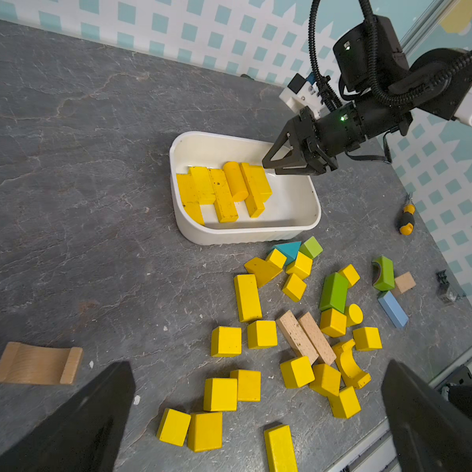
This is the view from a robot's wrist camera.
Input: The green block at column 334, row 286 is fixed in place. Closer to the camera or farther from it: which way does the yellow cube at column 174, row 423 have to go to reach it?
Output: farther
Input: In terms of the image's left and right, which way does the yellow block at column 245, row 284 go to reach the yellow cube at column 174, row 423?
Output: left
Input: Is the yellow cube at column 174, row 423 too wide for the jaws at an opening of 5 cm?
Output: no
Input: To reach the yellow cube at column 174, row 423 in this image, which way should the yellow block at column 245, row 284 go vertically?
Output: down
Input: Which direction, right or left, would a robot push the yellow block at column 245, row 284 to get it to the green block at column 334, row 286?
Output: right
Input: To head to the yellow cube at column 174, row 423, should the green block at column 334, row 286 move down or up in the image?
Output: down
